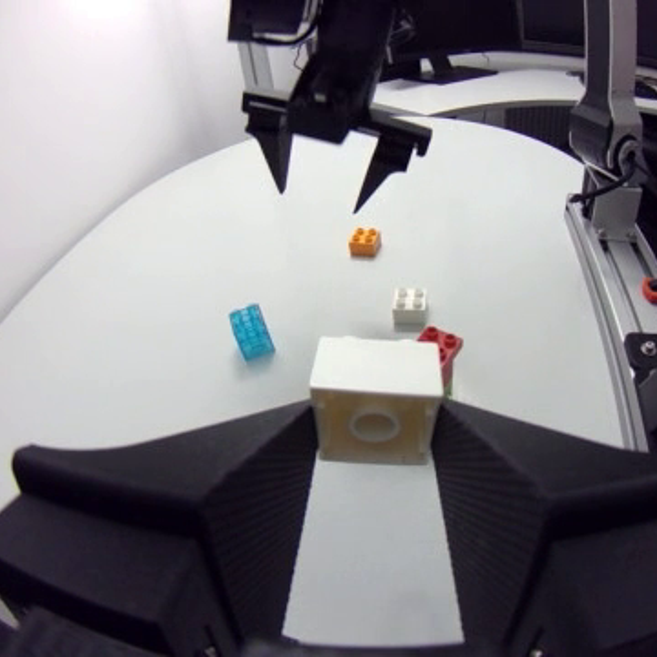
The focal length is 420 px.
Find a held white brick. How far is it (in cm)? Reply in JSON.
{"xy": [376, 400], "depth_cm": 9.4}
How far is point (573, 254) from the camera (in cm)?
46.0
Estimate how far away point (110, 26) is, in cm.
65.1
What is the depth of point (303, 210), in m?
0.623
